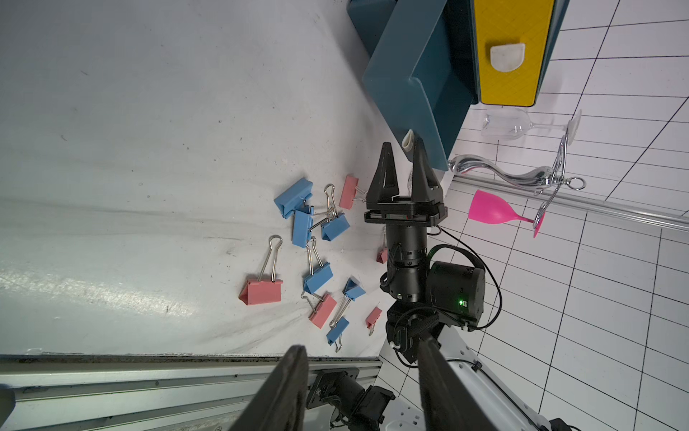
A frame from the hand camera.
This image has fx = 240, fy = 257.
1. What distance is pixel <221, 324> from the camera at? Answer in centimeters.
28.7 cm
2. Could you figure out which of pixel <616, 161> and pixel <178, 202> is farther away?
Pixel <616, 161>
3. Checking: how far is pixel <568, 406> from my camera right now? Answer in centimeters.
62.7 cm
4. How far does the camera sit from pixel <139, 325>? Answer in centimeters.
21.8 cm
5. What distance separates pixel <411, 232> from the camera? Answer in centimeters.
29.7 cm
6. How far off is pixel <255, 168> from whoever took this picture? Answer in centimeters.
26.9 cm
